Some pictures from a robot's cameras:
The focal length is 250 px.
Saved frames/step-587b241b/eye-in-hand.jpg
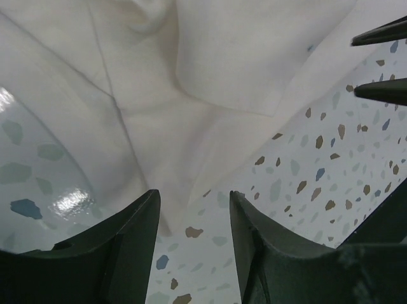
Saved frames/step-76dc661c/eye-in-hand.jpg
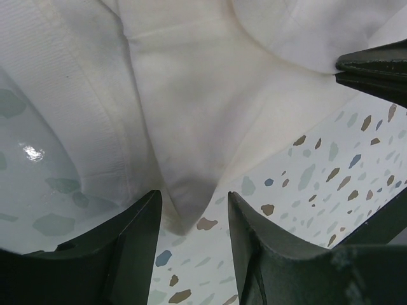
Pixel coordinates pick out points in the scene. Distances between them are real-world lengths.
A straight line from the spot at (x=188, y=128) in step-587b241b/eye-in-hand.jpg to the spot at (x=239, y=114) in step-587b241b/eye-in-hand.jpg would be 5 centimeters long.
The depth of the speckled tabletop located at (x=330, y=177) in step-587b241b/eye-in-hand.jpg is 32 centimeters.
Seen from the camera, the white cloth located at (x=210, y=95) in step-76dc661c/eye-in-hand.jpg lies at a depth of 14 centimeters.
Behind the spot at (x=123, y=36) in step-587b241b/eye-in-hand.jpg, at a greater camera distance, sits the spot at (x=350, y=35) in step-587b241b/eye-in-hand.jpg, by 10 centimeters.
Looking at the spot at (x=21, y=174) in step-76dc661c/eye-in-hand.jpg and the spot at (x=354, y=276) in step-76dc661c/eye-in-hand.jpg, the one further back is the spot at (x=21, y=174) in step-76dc661c/eye-in-hand.jpg.
